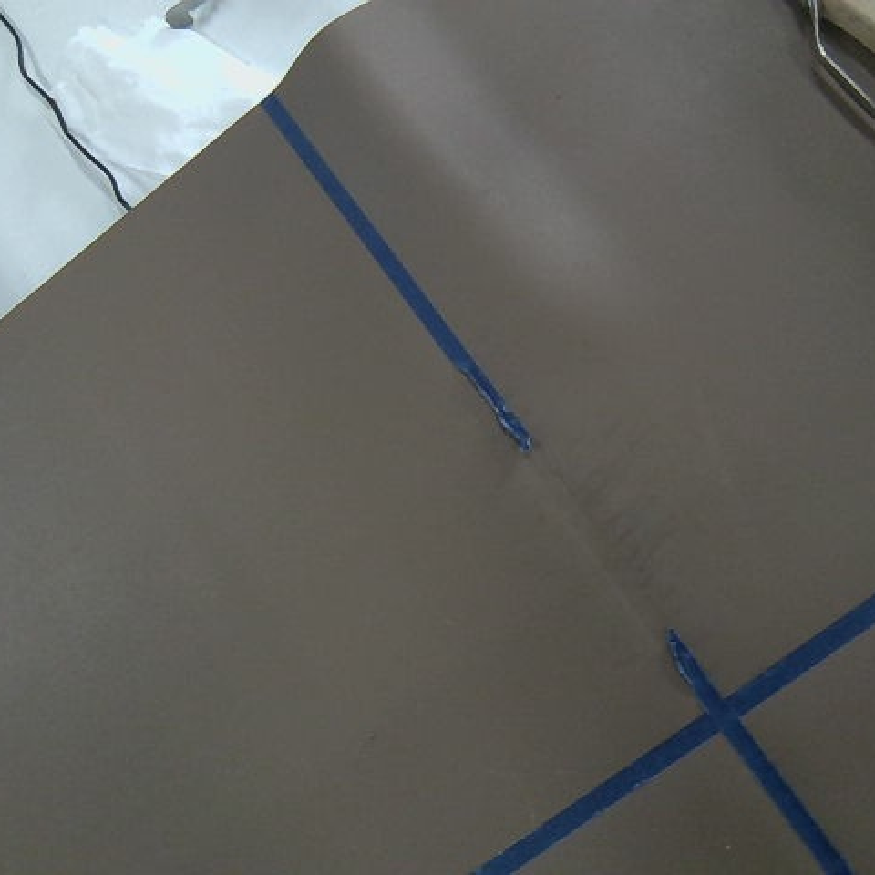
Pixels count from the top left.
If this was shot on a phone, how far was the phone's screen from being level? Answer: about 19 degrees
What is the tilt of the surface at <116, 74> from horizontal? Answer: about 5 degrees
